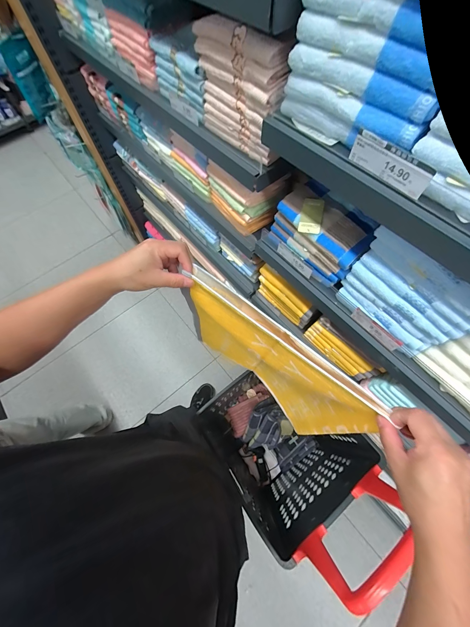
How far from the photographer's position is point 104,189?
1.532 metres

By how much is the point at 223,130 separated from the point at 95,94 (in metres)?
0.863

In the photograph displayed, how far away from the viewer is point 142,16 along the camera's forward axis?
548mm

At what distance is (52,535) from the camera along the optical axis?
7.59 inches

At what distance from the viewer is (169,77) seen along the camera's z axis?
562mm

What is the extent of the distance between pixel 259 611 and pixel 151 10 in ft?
6.619

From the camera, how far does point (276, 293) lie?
769 mm

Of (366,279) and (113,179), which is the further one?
(113,179)

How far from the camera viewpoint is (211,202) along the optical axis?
0.789 meters

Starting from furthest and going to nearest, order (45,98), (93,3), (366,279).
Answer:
(45,98) > (93,3) > (366,279)

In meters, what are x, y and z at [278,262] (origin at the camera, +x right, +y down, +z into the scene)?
(0.108, -0.128, 0.650)

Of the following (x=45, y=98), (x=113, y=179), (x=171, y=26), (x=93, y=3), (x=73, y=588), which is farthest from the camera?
(x=113, y=179)

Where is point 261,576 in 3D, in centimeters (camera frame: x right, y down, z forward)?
(11.9, 119.5, 118.4)

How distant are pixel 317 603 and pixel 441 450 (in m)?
1.451

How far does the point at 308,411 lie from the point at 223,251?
2.156 feet

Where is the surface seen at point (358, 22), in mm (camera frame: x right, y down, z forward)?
(125, -295, 264)

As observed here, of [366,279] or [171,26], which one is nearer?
[366,279]

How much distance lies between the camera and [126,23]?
587 mm

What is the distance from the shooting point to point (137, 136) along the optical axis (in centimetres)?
93.9

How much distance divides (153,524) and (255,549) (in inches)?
51.99

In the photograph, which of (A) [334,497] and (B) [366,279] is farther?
(A) [334,497]

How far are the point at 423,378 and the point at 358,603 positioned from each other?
16.20 inches

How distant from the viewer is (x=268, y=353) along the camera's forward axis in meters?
0.439
